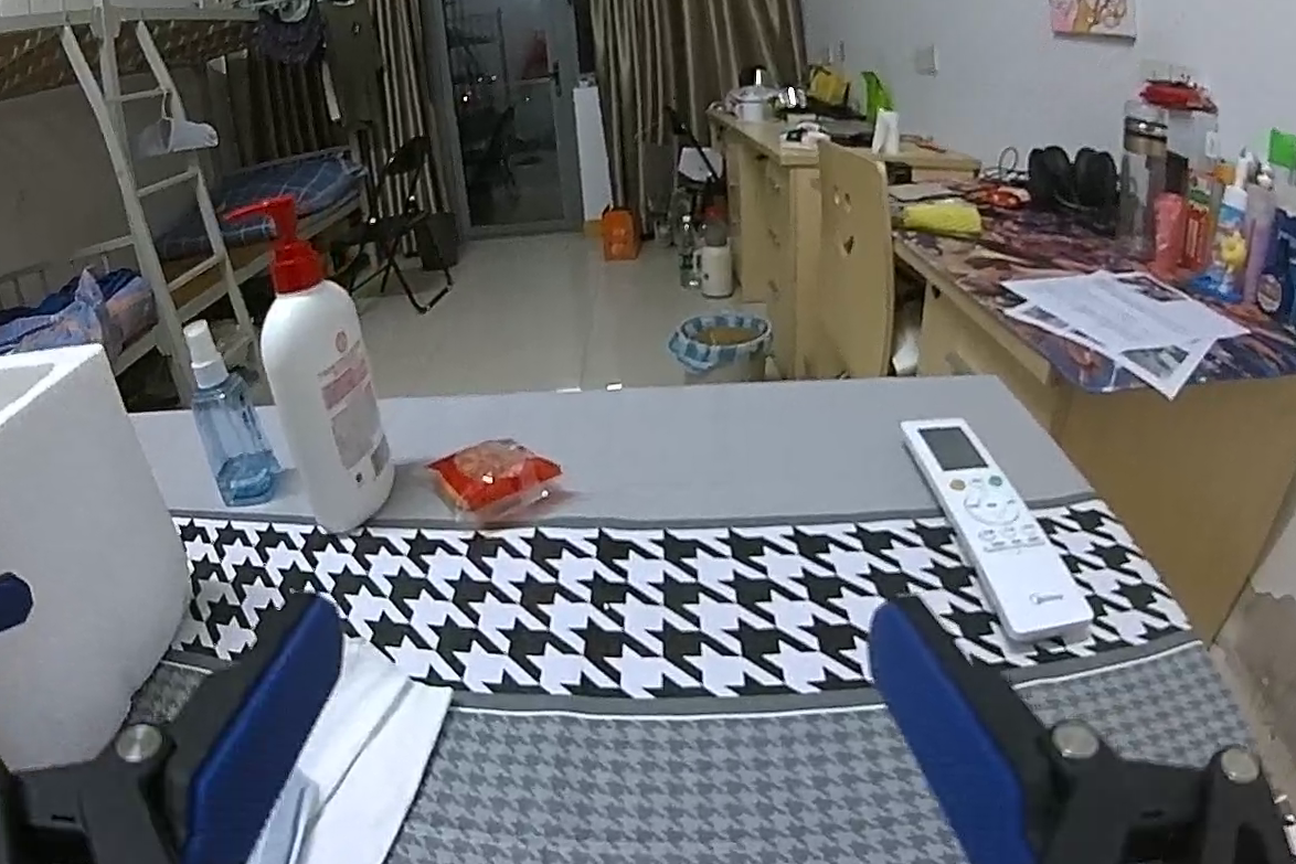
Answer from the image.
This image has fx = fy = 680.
is the white remote closer to the camera than the small spray bottle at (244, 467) or farther? one word please
=> closer
versus the red snack packet, is the white foam box at (60, 457) farther or closer in camera depth?
=> closer
Up or down: where is the white foam box at (60, 457) in the image relative to the white remote?
=> up
which direction does the red snack packet need to be dragged to reach the small spray bottle, right or left?
=> left
Please say which way the white remote must be moved horizontally for it to be centred in this photo.
=> left
Which side of the red snack packet is the white foam box at (60, 457) on in the image, left or right?
=> left
Robot gripper fingers open to 3.5 cm: is the red snack packet too wide to fit between them? Write 1 for yes and 0 for no.
=> 1
